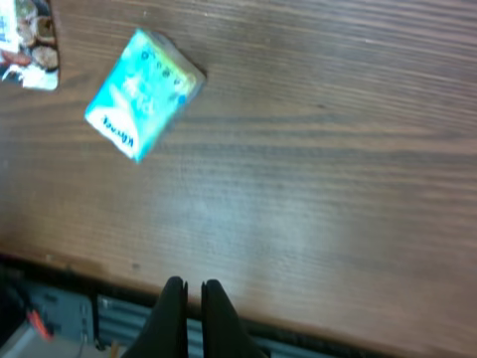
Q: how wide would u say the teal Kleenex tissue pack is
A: 51 millimeters
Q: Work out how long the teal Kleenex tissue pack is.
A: 77 millimeters
